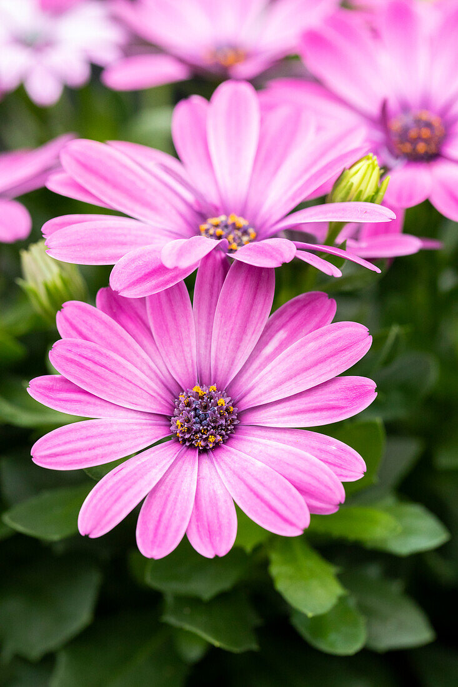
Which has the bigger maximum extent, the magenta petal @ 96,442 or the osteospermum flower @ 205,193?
The osteospermum flower.
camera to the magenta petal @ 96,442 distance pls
About 17.7 cm.
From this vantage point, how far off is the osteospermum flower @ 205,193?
About 21.4 cm.
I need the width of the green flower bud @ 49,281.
About 1.2 cm.
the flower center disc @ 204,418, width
About 1.3 cm.
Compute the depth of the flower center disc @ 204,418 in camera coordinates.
About 19.0 cm.
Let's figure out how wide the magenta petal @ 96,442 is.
About 0.8 cm.
